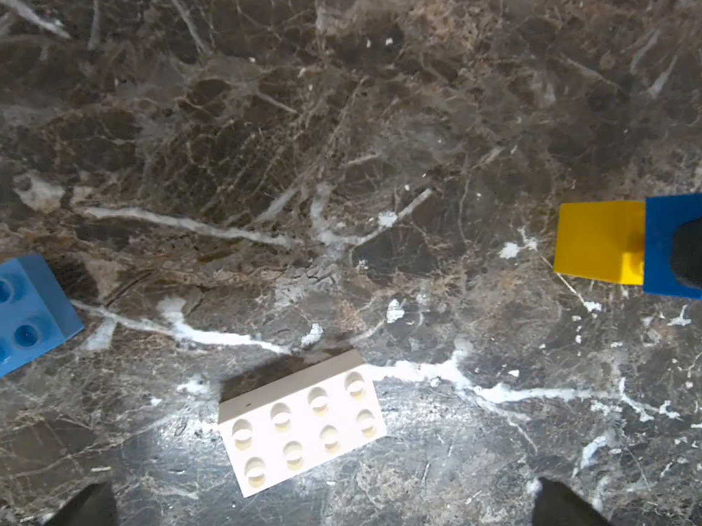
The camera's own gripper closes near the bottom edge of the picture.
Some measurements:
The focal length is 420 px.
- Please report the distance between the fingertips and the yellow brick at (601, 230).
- around 16.1 centimetres
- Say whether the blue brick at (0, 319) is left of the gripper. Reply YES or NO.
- YES
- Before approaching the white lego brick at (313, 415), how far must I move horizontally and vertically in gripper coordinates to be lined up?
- 0.4 centimetres left, then 3.7 centimetres down
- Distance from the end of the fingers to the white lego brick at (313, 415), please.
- around 7.5 centimetres
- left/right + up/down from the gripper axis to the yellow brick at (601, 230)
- 11.9 centimetres right, then 2.2 centimetres up
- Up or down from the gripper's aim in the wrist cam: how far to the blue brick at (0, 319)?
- 0.9 centimetres up
